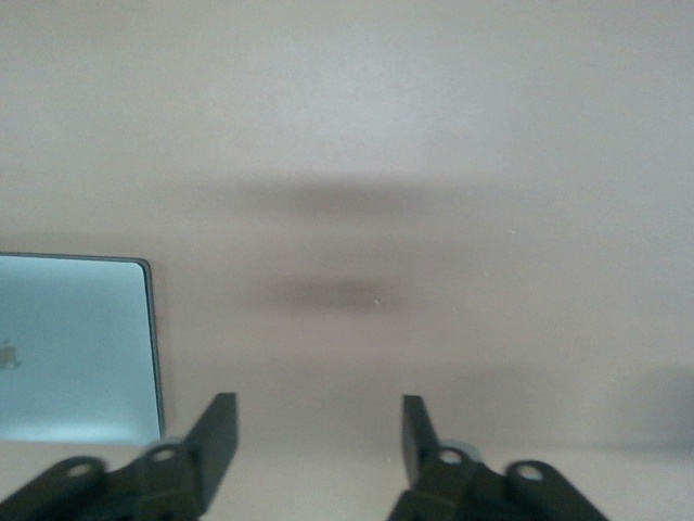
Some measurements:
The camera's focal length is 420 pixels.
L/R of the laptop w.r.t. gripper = left
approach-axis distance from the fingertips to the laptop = 26.4 cm
